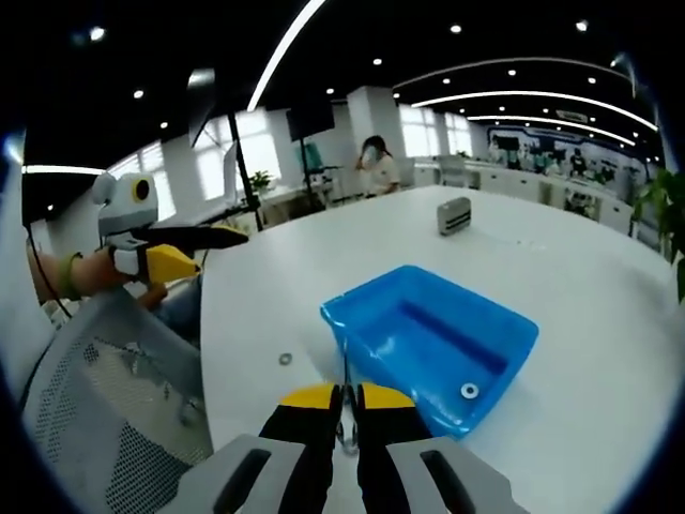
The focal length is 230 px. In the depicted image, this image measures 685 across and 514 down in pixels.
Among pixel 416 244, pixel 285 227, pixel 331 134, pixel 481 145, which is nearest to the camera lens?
pixel 416 244

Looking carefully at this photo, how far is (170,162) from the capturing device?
2758 millimetres

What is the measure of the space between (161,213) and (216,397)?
14.523 feet

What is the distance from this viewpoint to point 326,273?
38.4 centimetres

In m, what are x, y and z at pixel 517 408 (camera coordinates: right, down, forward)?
(0.141, 0.109, 0.121)

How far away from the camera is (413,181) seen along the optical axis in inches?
94.34

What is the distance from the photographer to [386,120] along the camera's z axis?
3.405 metres

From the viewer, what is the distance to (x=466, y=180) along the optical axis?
240.3 centimetres

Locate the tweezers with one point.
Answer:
(345, 377)

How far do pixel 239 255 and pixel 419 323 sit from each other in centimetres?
50.6

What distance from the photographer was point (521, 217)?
509 mm

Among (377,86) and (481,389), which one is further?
(377,86)

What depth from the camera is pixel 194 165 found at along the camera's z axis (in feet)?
9.938

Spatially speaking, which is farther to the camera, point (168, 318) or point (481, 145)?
point (481, 145)

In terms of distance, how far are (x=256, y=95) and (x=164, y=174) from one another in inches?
83.15

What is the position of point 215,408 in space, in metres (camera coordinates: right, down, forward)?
(-0.128, 0.131, 0.167)

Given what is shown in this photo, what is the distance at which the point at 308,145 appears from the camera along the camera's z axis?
5.546ft

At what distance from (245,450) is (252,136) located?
15.149ft
